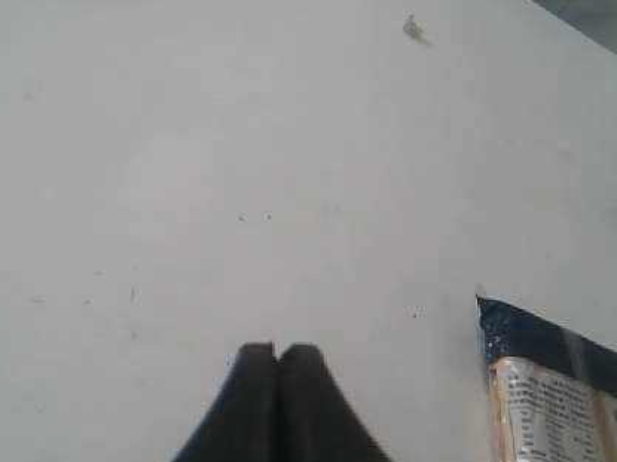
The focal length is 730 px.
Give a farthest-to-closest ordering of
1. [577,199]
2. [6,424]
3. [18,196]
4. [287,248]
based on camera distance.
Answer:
1. [577,199]
2. [287,248]
3. [18,196]
4. [6,424]

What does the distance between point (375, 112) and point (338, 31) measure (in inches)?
2.93

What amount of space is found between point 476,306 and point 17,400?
222 millimetres

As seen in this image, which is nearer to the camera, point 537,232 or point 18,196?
point 18,196

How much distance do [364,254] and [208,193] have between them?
0.080 m

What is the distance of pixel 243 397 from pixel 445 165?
0.353 meters

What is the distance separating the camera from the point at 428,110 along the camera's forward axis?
46.7 cm

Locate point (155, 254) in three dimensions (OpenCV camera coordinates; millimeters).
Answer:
(-61, 9, 287)

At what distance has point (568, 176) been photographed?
500 mm

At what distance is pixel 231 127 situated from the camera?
360mm

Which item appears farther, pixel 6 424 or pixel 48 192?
pixel 48 192

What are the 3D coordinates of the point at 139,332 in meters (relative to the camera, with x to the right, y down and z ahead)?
(-0.061, 0.036, 0.262)

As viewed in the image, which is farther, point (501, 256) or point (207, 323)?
point (501, 256)

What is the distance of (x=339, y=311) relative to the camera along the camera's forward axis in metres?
0.317

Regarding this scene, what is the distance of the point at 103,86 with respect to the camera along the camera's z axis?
0.333 metres

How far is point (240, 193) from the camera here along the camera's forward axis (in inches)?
13.08

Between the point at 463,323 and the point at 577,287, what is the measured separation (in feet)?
0.336

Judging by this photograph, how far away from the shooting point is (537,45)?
0.628 meters

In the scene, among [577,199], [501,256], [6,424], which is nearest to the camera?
[6,424]

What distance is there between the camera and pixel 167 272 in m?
0.285

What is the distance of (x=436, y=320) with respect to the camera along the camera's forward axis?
0.344 meters

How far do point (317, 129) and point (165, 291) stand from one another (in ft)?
0.497

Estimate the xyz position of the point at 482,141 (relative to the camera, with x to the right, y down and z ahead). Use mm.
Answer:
(111, -57, 474)
